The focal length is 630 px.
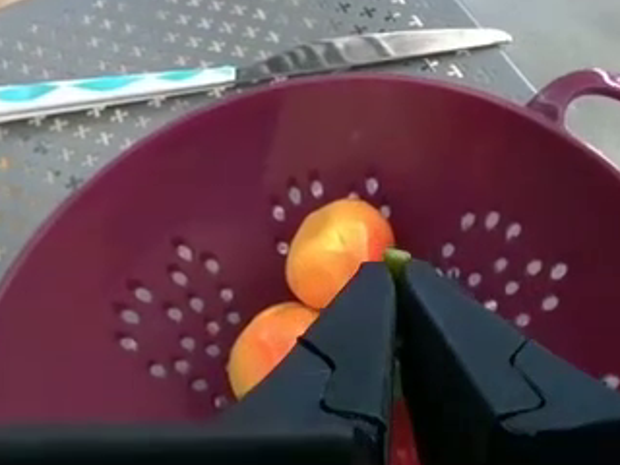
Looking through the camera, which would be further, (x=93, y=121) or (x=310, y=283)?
(x=93, y=121)

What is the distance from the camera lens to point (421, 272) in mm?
98

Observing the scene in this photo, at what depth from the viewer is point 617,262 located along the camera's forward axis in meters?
0.13

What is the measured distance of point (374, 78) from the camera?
0.15m

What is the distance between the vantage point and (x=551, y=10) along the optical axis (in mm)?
1543

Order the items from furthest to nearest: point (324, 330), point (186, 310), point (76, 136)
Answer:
point (76, 136)
point (186, 310)
point (324, 330)

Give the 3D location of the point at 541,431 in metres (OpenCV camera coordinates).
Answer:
(0.020, 0.017, 0.055)

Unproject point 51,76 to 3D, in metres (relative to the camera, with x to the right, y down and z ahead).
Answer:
(-0.109, -0.066, 0.270)

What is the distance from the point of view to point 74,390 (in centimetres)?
15.5

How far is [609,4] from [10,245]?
1653 millimetres

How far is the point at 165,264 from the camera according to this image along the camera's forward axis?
0.568ft

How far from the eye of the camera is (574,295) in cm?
14.8

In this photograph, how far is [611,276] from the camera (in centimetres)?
13.6

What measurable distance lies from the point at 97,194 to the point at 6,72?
15.9 centimetres

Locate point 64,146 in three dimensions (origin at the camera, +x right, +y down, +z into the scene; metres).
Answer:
(-0.096, -0.034, 0.252)

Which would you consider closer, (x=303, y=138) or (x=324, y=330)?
(x=324, y=330)

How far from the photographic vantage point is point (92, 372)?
159 mm

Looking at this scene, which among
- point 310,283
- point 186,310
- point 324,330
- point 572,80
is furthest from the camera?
point 186,310

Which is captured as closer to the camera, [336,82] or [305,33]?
[336,82]

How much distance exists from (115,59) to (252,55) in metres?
0.06

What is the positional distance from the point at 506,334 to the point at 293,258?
3.57 inches

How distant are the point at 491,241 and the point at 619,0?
1.65 metres

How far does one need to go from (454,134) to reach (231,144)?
0.06 m
